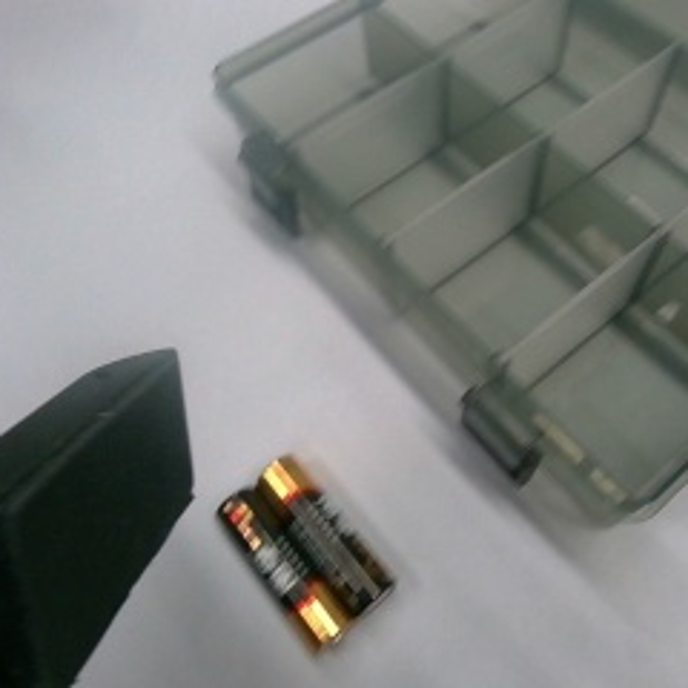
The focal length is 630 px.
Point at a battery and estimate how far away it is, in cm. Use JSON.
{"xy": [339, 554], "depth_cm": 16.9}
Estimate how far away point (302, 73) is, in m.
0.232
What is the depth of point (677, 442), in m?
0.192
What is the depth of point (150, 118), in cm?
26.3
